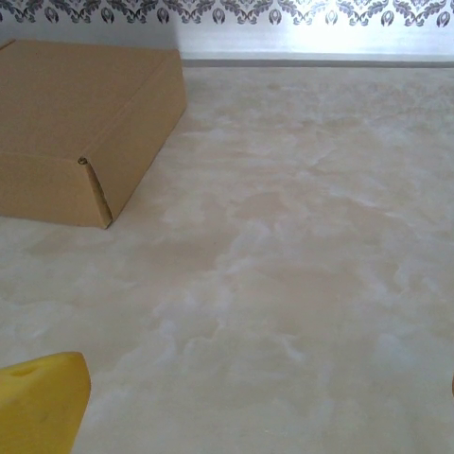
horizontal and vertical gripper correction for the box at 72,120 (cm): 12.5 to the left / 3.4 up
the box at 72,120 offset from fingertips along pointing direction (cm): 17.2
